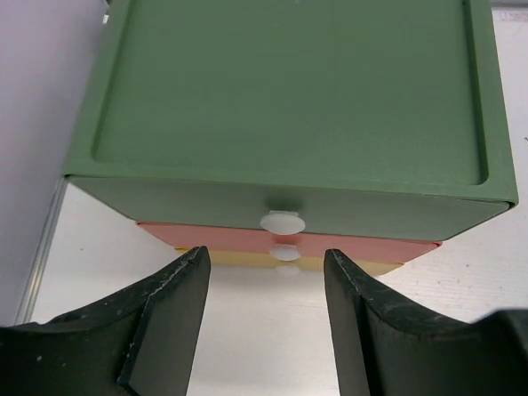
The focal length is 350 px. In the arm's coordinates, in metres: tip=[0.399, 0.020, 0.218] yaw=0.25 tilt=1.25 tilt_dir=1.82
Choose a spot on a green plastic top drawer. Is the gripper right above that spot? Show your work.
Green plastic top drawer: pixel (352, 115)
Spot straight below the gripper: (274, 307)
Error right in the image ≈ 0.037 m
Error up in the image ≈ 0.056 m
Image right, in the arm's axes = (cos(yaw), sin(yaw)) = (cos(0.25), sin(0.25)) = (0.969, 0.247)
Image up, in the arm's axes = (-sin(yaw), cos(yaw)) = (-0.247, 0.969)
Move = error right × image right + error up × image up = 0.037 × (0.969, 0.247) + 0.056 × (-0.247, 0.969) = (0.022, 0.063) m
Goal = tip + move = (0.399, 0.020) + (0.022, 0.063) = (0.421, 0.083) m
Length of the move = √(0.022² + 0.063²) = 0.067 m
Lined up (within 0.02 m)? 0.067 ≥ 0.02, so no
